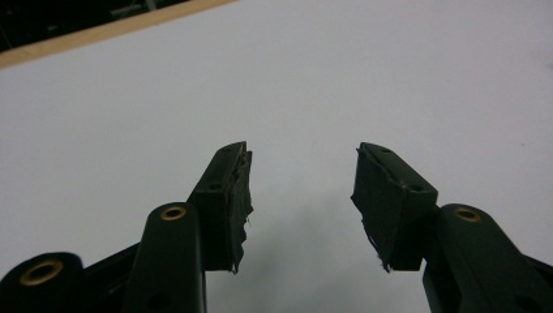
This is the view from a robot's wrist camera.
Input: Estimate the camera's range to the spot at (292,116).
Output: approximately 23.5 cm
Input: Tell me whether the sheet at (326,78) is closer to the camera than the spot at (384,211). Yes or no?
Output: no
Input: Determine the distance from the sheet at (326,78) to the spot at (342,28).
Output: approximately 10.2 cm
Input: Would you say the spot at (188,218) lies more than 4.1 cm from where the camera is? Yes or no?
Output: yes
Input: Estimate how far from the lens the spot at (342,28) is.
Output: approximately 32.7 cm
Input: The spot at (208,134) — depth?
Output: approximately 22.7 cm
